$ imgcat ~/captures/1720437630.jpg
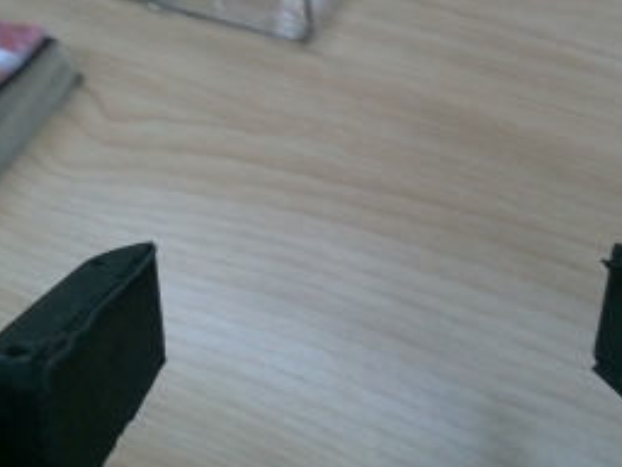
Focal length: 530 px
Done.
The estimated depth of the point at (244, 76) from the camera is 20.9 centimeters.
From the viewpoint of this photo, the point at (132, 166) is 19.3 centimeters away.
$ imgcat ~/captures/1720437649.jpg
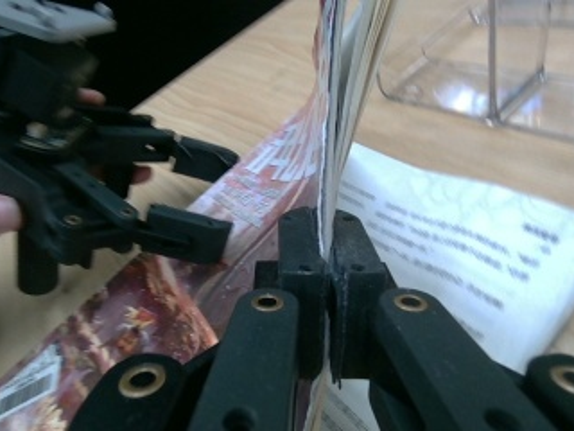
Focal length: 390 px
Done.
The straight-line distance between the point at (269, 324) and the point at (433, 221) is 12.4 centimeters.
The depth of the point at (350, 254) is 8.4 centimeters.
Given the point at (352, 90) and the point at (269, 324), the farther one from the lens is the point at (352, 90).
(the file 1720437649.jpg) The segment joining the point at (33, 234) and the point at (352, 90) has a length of 15.6 centimeters.
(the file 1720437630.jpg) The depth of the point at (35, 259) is 17.8 centimeters.
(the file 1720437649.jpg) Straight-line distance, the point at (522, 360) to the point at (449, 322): 8.7 centimeters.
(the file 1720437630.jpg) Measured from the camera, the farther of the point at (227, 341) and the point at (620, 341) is the point at (227, 341).
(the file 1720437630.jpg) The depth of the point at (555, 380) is 14.0 centimeters.
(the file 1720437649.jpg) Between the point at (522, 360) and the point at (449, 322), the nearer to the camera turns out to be the point at (449, 322).
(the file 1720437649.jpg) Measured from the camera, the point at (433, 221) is 16.8 centimeters away.
